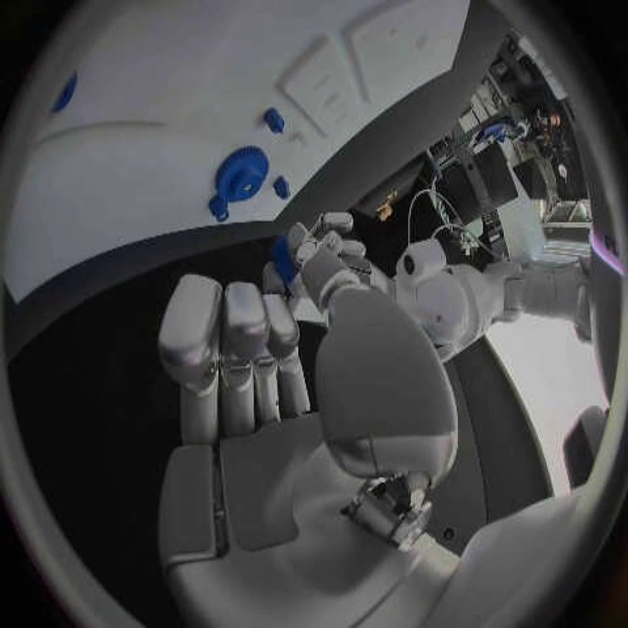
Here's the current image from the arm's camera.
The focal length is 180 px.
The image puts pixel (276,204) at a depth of 28.3cm.
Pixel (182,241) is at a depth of 19.5cm.
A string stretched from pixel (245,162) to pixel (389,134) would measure 29.1cm.
